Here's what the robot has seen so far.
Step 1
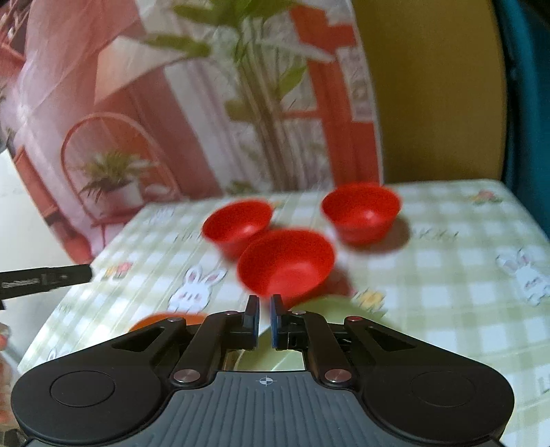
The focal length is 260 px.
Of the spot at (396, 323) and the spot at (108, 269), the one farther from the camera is the spot at (108, 269).
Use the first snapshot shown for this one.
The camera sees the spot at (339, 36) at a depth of 33.2 centimetres.
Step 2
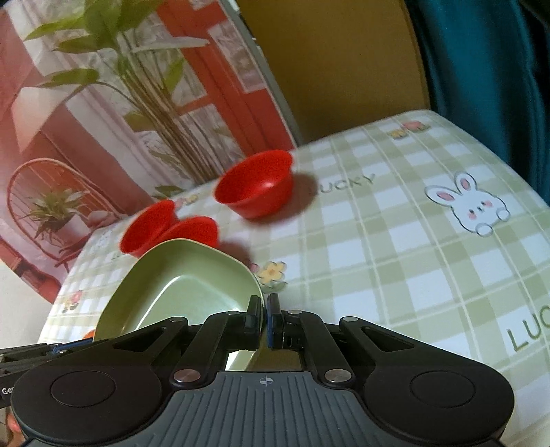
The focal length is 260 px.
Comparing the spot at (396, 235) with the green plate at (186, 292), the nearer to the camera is the green plate at (186, 292).
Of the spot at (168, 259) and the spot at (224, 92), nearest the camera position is the spot at (168, 259).
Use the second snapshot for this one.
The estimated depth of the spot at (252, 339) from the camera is 9.4 centimetres.
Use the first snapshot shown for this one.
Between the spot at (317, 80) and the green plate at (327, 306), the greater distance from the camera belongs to the spot at (317, 80).
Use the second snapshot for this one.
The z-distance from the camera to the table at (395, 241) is 22.7 centimetres.
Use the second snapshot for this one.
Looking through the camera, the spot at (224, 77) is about 39.6 centimetres away.
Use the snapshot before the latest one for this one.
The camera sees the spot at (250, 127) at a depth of 50.7 centimetres.
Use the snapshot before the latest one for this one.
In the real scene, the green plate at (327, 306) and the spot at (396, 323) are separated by 8.0 centimetres, point to point.
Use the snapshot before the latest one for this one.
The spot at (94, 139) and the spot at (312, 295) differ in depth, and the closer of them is the spot at (312, 295).
